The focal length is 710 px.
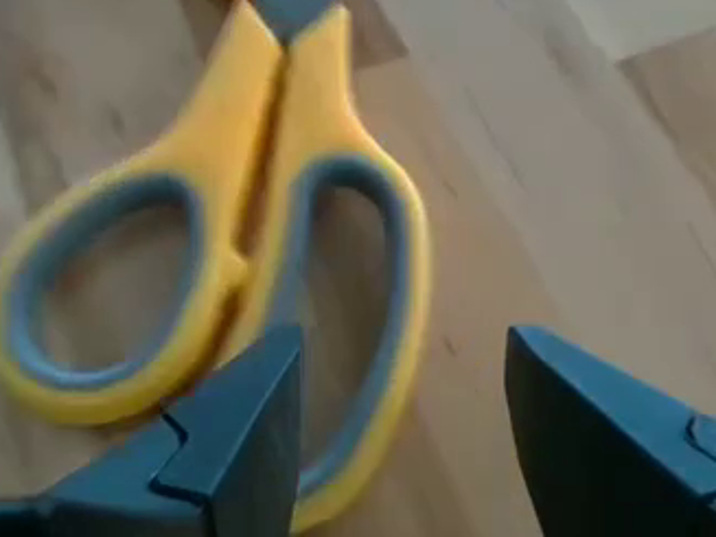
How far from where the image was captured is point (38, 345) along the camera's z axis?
0.122 meters

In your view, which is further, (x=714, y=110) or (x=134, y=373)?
(x=714, y=110)

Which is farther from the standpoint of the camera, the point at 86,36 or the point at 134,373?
the point at 86,36

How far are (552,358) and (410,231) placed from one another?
4.5cm

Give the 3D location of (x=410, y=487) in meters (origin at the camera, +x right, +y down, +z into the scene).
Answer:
(0.009, 0.036, 0.118)

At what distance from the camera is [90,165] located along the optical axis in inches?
5.34

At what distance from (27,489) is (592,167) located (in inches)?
4.71

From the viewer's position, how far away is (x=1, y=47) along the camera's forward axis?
14.4 cm

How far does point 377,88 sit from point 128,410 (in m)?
0.081

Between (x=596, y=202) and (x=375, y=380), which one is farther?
(x=596, y=202)

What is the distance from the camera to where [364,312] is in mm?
130

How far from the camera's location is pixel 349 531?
4.53 inches

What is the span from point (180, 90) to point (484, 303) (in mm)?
75

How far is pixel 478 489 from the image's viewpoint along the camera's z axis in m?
0.119

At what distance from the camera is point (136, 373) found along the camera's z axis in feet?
0.389

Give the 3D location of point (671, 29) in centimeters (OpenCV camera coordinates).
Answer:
(7.3, -5.6, 16.4)

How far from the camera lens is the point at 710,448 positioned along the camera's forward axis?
2.73 inches

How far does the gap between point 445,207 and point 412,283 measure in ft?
0.067

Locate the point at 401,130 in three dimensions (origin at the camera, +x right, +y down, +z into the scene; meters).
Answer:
(0.009, -0.029, 0.145)

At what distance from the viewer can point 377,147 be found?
13.7 cm

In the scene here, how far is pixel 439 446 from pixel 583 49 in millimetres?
95
